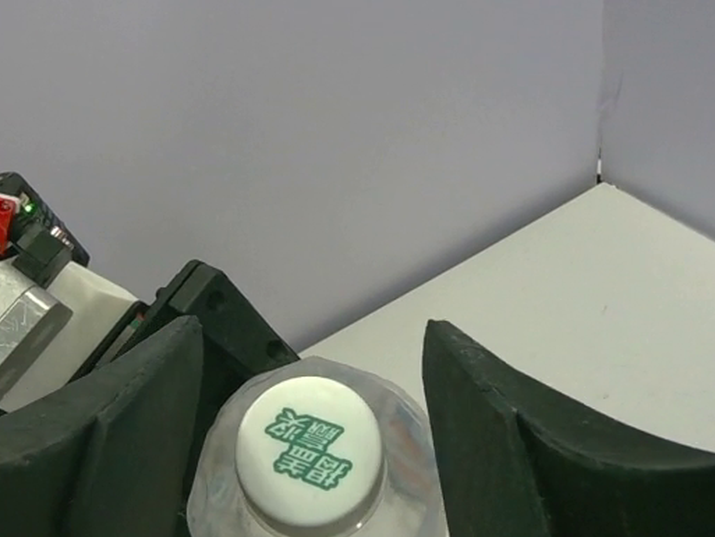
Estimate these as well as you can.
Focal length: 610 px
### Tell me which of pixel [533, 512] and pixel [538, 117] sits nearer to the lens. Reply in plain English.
Pixel [533, 512] is closer to the camera.

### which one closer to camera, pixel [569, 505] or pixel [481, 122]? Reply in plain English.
That's pixel [569, 505].

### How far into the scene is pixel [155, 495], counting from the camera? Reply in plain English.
About 106 mm.

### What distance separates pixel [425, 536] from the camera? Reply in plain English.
Depth: 167 mm.

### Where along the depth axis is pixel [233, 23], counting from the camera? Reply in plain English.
Around 573 mm.

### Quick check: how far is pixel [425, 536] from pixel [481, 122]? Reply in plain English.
roughly 695 mm

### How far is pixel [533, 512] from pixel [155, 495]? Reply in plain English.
I get 66 mm.

